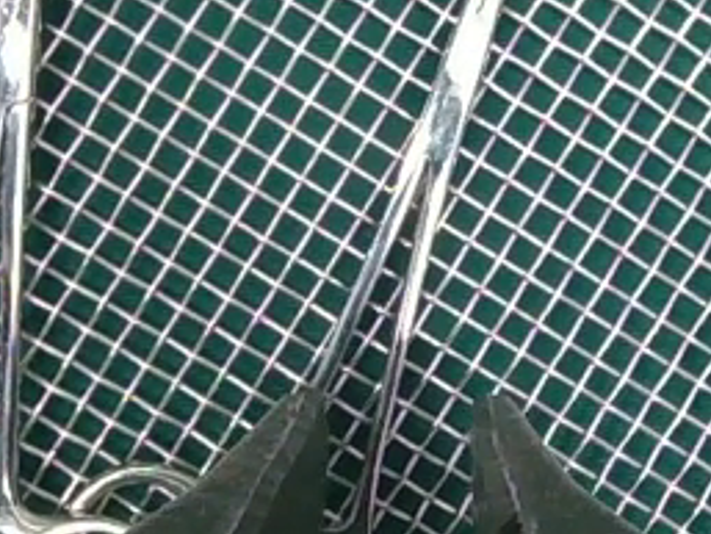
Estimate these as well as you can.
Along the camera's viewing axis, the surface at [535, 341] is 161 mm out.
Seen from the camera, the surface at [684, 181] lies at a depth of 159 mm.
Judging by eye, the surface at [455, 247] is 160 mm from the camera.
The surface at [100, 131] has a depth from the camera of 161 mm.
In camera coordinates, the surface at [76, 12] has a depth of 160 mm.
